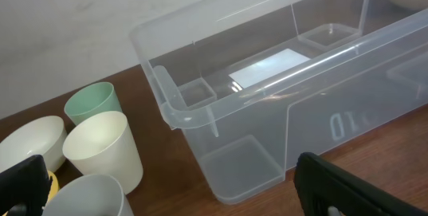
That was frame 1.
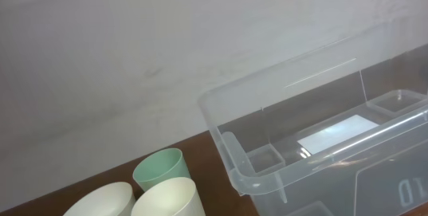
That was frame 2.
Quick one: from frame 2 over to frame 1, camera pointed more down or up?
Down

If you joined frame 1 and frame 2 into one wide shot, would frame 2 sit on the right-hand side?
No

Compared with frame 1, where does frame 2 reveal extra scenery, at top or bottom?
Top

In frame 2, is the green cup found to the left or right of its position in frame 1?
Right

